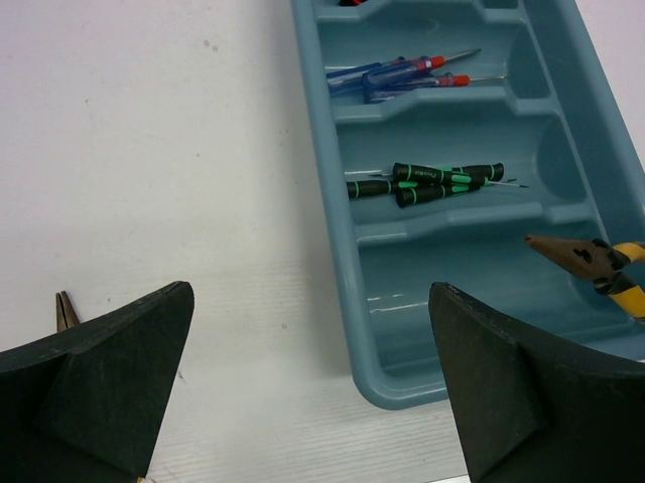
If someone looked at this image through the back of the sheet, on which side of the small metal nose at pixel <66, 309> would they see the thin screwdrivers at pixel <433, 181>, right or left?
left
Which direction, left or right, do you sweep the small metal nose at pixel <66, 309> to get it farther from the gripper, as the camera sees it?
left
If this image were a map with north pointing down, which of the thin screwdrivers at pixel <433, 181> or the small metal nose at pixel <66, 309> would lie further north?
the small metal nose
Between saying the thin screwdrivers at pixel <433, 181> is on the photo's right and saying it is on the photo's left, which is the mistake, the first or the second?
the second
